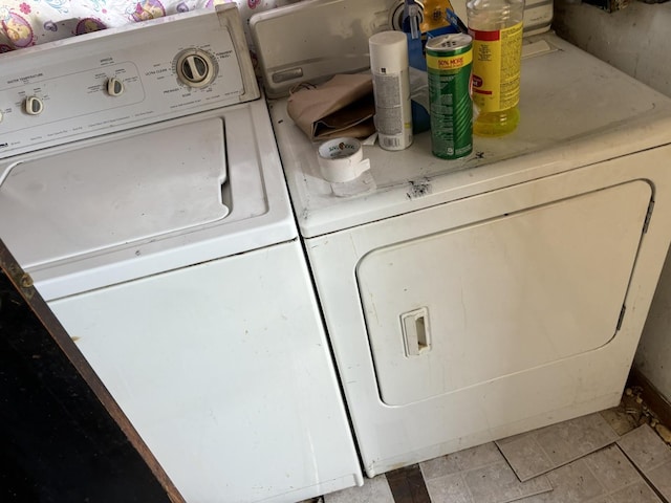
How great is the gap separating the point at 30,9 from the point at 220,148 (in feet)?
2.07

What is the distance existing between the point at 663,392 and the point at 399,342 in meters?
0.84

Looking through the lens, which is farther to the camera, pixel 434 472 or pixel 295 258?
pixel 434 472

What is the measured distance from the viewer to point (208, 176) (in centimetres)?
102

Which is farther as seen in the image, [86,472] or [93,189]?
[93,189]

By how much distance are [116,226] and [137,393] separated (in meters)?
0.33

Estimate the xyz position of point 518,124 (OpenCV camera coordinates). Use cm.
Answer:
(35, -25, 104)

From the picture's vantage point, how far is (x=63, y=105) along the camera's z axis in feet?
4.02

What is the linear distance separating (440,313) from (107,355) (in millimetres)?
646

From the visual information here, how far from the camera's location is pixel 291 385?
1.11 m

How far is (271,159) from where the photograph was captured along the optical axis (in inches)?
40.8

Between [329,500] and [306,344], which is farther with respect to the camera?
[329,500]

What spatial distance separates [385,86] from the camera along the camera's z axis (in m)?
0.97

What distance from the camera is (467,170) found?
94 cm

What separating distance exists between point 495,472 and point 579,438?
26cm

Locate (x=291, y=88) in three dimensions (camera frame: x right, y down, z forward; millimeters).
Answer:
(-105, -393, 1297)

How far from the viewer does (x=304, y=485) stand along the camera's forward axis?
4.44 feet

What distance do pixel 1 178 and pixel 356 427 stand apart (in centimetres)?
97

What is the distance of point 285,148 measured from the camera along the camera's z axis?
3.58ft

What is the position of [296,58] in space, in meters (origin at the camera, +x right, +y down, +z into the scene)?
(-0.09, -0.46, 1.28)

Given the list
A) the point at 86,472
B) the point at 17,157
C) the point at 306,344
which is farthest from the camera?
the point at 17,157

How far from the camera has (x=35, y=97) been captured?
3.97ft

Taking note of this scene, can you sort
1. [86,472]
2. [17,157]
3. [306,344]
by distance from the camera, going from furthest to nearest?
[17,157] > [306,344] > [86,472]
